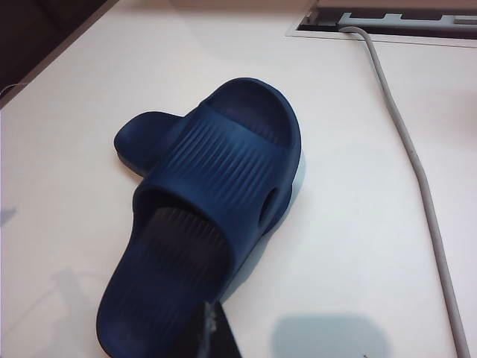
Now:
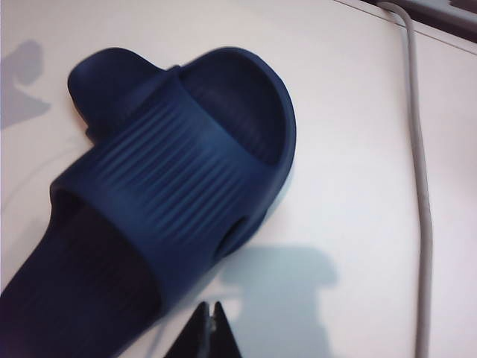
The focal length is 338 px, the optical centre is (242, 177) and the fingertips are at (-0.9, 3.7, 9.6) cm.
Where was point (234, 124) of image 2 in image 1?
[252, 126]
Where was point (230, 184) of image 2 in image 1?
[260, 163]
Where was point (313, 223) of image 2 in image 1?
[329, 197]
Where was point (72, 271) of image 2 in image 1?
[156, 261]
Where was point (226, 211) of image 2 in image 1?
[261, 184]
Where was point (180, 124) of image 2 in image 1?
[216, 131]
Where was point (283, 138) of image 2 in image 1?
[289, 127]
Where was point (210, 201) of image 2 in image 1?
[248, 177]
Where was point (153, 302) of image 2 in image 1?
[224, 264]
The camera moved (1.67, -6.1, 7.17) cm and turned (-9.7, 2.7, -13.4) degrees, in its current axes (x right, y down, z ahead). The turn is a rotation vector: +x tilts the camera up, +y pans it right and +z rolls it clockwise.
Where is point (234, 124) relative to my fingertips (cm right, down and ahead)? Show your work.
In image 1: (252, 126)
Lens distortion: small
Without the rotation = (252, 126) rotated by (9.7, -2.7, 13.4) degrees = (255, 68)
Parallax in y = 68 - 124 = -56 px
Pixels from centre = 68 - 177 = -109 px
Depth = (focal length * move down - pixels from centre * move ahead) / parallax = (338 * (-6.1) - (-109) * 7.17) / (-56) = (-2061.8 - (-781.53)) / (-56) = -1280.27 / (-56) = 22.9 cm
Right of the camera = (x - centre x) * depth / focal length = (234 - 242) * 22.9 / 338 = -0.5 cm
Down from the camera = (y - centre y) * depth / focal length = (124 - 177) * 22.9 / 338 = -3.6 cm
From the fingertips = (right, down, depth) - fingertips = (-0.5, -3.6, 22.9) - (-0.9, 3.7, 9.6) = (0.4, -7.3, 13.3) cm
Would closing now pinch that exact spot? no
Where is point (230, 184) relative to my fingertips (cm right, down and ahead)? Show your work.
In image 1: (260, 163)
Lens distortion: small
Without the rotation = (260, 163) rotated by (9.7, -2.7, 13.4) degrees = (254, 108)
Parallax in y = 108 - 184 = -76 px
Pixels from centre = 108 - 177 = -69 px
Depth = (focal length * move down - pixels from centre * move ahead) / parallax = (338 * (-6.1) - (-69) * 7.17) / (-76) = (-2061.8 - (-494.73)) / (-76) = -1567.07 / (-76) = 20.6 cm
Right of the camera = (x - centre x) * depth / focal length = (230 - 242) * 20.6 / 338 = -0.7 cm
Down from the camera = (y - centre y) * depth / focal length = (184 - 177) * 20.6 / 338 = 0.4 cm
From the fingertips = (right, down, depth) - fingertips = (-0.7, 0.4, 20.6) - (-0.9, 3.7, 9.6) = (0.2, -3.3, 11.0) cm
Would closing now pinch that exact spot? no
